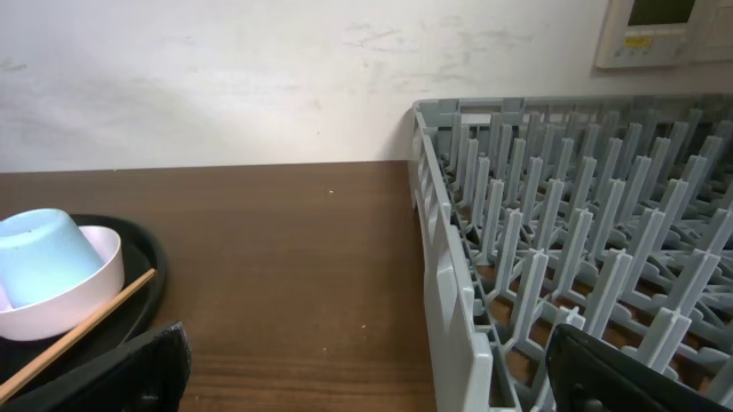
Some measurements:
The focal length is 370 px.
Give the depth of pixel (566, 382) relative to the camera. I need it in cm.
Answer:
~8.7 centimeters
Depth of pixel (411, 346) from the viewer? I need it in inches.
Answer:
~11.8 inches
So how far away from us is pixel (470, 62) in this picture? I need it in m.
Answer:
~0.553 meters
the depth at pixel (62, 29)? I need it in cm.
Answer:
~53.6 centimeters
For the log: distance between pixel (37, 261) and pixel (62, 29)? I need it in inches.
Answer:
~16.6 inches
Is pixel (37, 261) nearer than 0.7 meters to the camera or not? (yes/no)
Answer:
Yes
